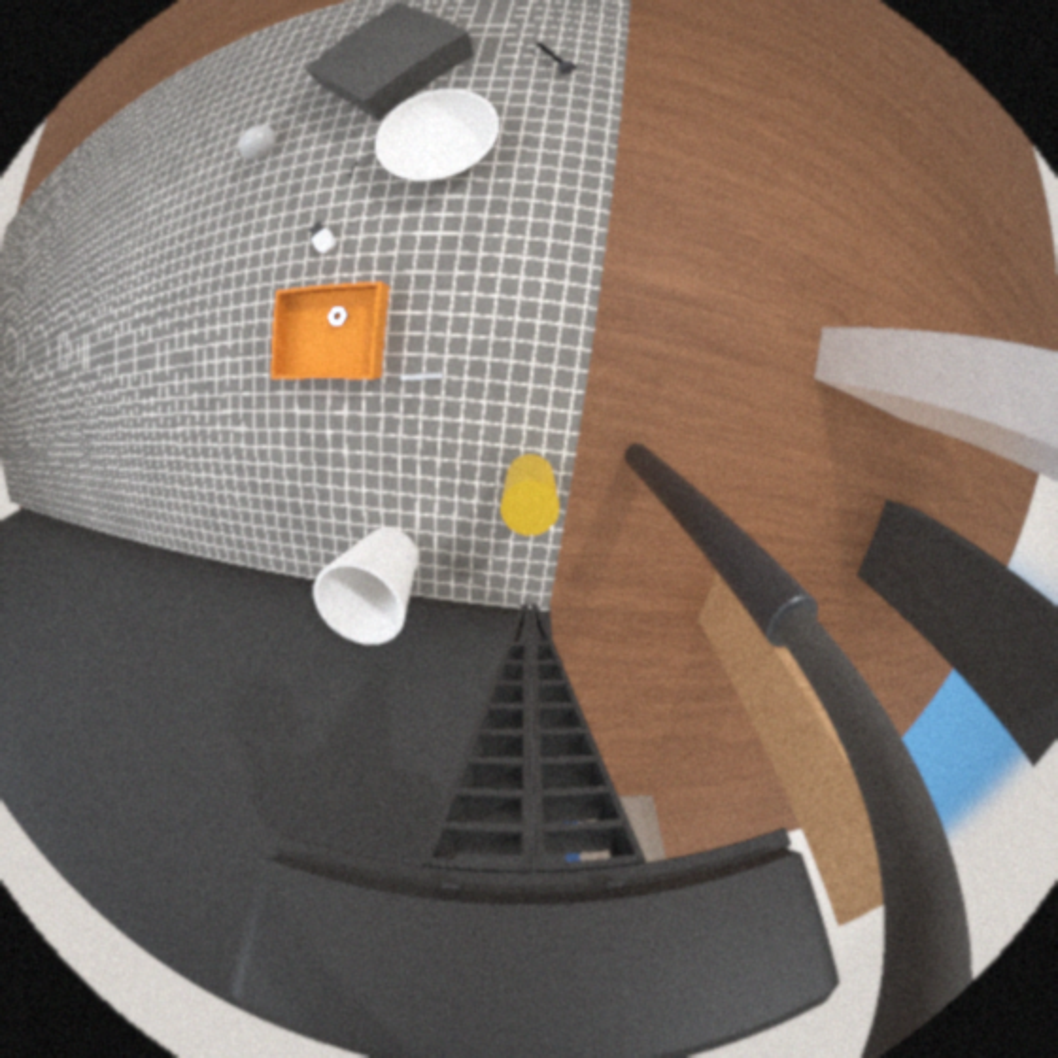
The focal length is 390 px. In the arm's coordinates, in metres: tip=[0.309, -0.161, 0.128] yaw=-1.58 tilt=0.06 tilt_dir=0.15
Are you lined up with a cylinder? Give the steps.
Cylinder: at (529, 495)
Spot straight below the gripper: (530, 491)
Offset right in the picture ≈ -0.001 m
Offset up in the picture ≈ -0.004 m
Picture right, in the arm's axes = (cos(yaw), sin(yaw)) = (cos(-1.58), sin(-1.58)) = (-0.009, -1.000)
Picture up, in the arm's axes = (-sin(yaw), cos(yaw)) = (1.000, -0.009)
Move = offset right · picture right + offset up · picture up = -0.001 · (-0.009, -1.000) + (-0.004) · (1.000, -0.009) = (-0.004, 0.001) m
Target = tip + move = (0.309, -0.161) + (-0.004, 0.001) = (0.305, -0.160) m
Distance to move = √((-0.004)² + 0.001²) = 0.004 m
Lined up (within 0.02 m)? 0.004 < 0.02, so yes
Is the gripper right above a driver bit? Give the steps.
Driver bit: at (424, 376)
Spot straight below the gripper: (530, 491)
Offset right in the picture ≈ -0.100 m
Offset up in the picture ≈ 0.089 m
Picture right, in the arm's axes = (cos(yaw), sin(yaw)) = (cos(-1.58), sin(-1.58)) = (-0.009, -1.000)
Picture up, in the arm's axes = (-sin(yaw), cos(yaw)) = (1.000, -0.009)
Move = offset right · picture right + offset up · picture up = -0.100 · (-0.009, -1.000) + 0.089 · (1.000, -0.009) = (0.090, 0.099) m
Target = tip + move = (0.309, -0.161) + (0.090, 0.099) = (0.399, -0.062) m
Distance to move = √(0.090² + 0.099²) = 0.134 m
Lined up (within 0.02 m)? 0.134 ≥ 0.02, so no
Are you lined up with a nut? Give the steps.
Nut: at (335, 320)
Spot straight below the gripper: (530, 491)
Offset right in the picture ≈ -0.188 m
Offset up in the picture ≈ 0.156 m
Picture right, in the arm's axes = (cos(yaw), sin(yaw)) = (cos(-1.58), sin(-1.58)) = (-0.009, -1.000)
Picture up, in the arm's axes = (-sin(yaw), cos(yaw)) = (1.000, -0.009)
Move = offset right · picture right + offset up · picture up = -0.188 · (-0.009, -1.000) + 0.156 · (1.000, -0.009) = (0.158, 0.187) m
Target = tip + move = (0.309, -0.161) + (0.158, 0.187) = (0.467, 0.026) m
Distance to move = √(0.158² + 0.187²) = 0.245 m
Lined up (within 0.02 m)? 0.245 ≥ 0.02, so no
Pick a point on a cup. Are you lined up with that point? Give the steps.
Cup: at (363, 594)
Spot straight below the gripper: (530, 491)
Offset right in the picture ≈ -0.182 m
Offset up in the picture ≈ -0.127 m
Picture right, in the arm's axes = (cos(yaw), sin(yaw)) = (cos(-1.58), sin(-1.58)) = (-0.009, -1.000)
Picture up, in the arm's axes = (-sin(yaw), cos(yaw)) = (1.000, -0.009)
Move = offset right · picture right + offset up · picture up = -0.182 · (-0.009, -1.000) + (-0.127) · (1.000, -0.009) = (-0.125, 0.183) m
Target = tip + move = (0.309, -0.161) + (-0.125, 0.183) = (0.184, 0.022) m
Distance to move = √((-0.125)² + 0.183²) = 0.222 m
Lined up (within 0.02 m)? 0.222 ≥ 0.02, so no
